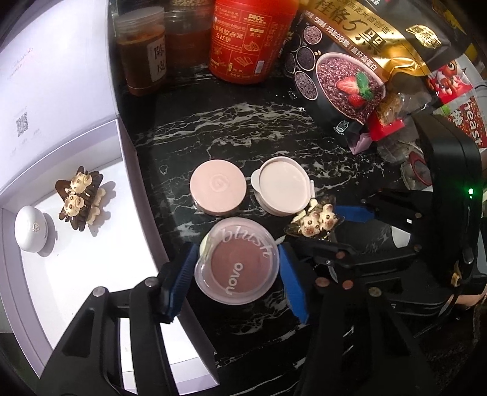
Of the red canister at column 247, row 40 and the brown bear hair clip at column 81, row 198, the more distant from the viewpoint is the red canister.
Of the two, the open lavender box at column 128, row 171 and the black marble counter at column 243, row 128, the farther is the black marble counter.
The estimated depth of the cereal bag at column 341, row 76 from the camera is 17 cm.
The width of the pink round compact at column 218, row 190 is 5 cm.
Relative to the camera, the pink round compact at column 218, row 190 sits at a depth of 16 cm.
